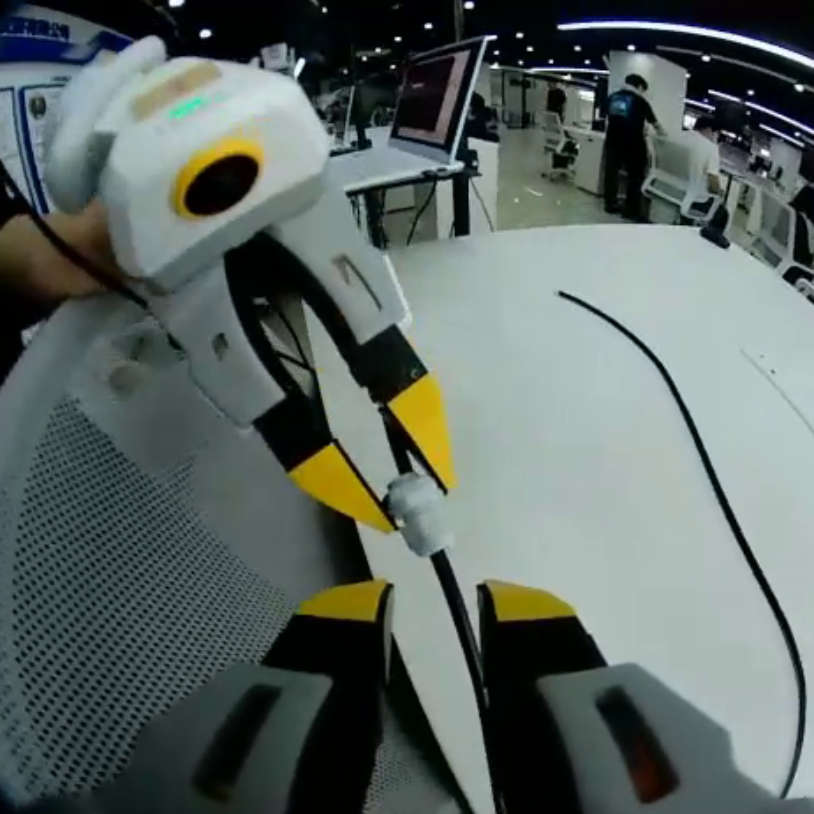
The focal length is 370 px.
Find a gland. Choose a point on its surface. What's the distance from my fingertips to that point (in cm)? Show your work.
Where the fingertips would meet: at (452, 591), depth ≈ 12.5 cm
Gland: at (414, 506), depth ≈ 13.6 cm
Forward = object depth - fingertip depth = 13.6 - 12.5 = 1.1 cm
Right of the fingertips ≈ -1.4 cm
Down from the fingertips ≈ -3.0 cm
Straight-line distance = √(forward² + right² + down²) = √(1.1² + (-1.4)² + (-3.0)²) = 3.5 cm
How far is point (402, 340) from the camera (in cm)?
13.4
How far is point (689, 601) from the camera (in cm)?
21.8
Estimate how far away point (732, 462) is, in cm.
29.8
